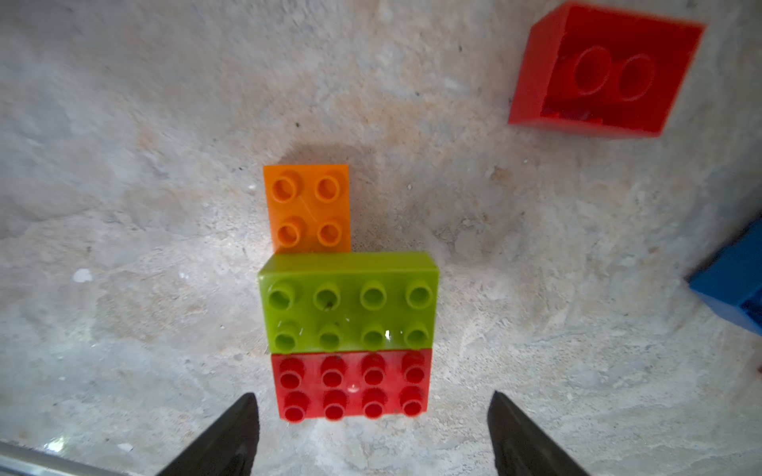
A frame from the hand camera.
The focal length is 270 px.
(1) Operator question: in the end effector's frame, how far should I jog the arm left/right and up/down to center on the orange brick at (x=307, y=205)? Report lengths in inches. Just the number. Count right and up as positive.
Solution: -1.0, +2.2
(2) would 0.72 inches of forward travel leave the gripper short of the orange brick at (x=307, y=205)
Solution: yes
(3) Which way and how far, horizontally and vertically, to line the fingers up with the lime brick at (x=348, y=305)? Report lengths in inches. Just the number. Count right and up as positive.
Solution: -0.3, +1.1
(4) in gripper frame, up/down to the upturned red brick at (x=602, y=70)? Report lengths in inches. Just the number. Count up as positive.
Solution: +3.9
